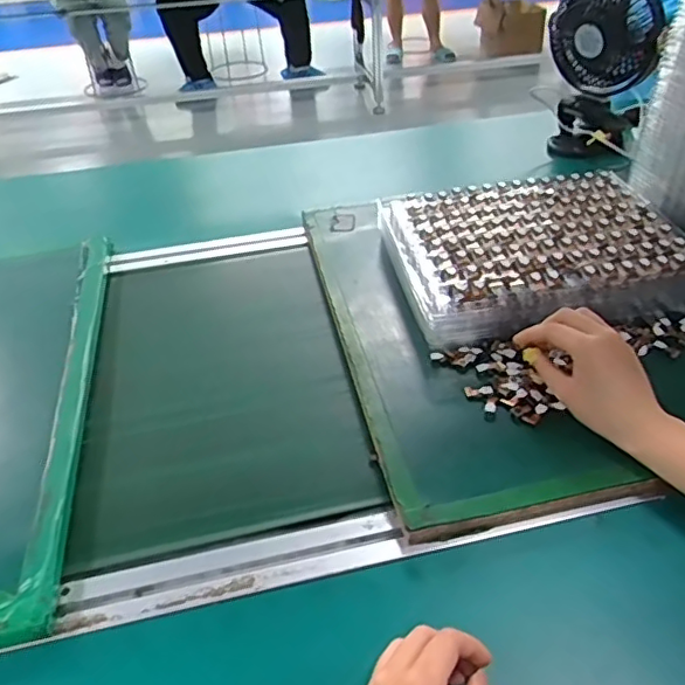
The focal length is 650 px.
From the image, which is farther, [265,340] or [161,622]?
[265,340]

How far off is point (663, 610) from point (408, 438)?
0.693 ft

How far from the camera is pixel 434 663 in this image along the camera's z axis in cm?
34.4

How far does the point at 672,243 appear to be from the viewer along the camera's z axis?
2.030ft

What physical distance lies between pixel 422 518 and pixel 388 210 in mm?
392

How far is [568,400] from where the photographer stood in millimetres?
502

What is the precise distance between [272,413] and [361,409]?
0.278 ft

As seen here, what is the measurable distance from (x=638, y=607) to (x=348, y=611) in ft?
0.63

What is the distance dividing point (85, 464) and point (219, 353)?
0.18 m

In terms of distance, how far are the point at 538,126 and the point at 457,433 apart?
2.513ft

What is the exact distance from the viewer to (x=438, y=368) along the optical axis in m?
0.58

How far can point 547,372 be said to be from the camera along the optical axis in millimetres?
517

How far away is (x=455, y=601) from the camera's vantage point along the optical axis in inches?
17.00

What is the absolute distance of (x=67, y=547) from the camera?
470mm

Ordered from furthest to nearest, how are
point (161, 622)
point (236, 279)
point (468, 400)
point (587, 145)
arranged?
point (587, 145)
point (236, 279)
point (468, 400)
point (161, 622)

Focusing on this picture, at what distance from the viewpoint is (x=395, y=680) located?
1.099 feet

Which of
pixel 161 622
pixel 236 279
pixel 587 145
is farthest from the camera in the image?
pixel 587 145

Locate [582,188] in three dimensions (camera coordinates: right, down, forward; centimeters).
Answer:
(27.3, -17.5, 72.5)

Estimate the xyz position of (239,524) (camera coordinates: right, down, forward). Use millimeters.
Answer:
(-79, 139, 501)

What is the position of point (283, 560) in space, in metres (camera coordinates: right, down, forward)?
(-0.042, 0.155, 0.464)

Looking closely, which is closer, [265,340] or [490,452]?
[490,452]

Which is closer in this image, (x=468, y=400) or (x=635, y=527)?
(x=635, y=527)

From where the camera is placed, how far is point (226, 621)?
1.376ft
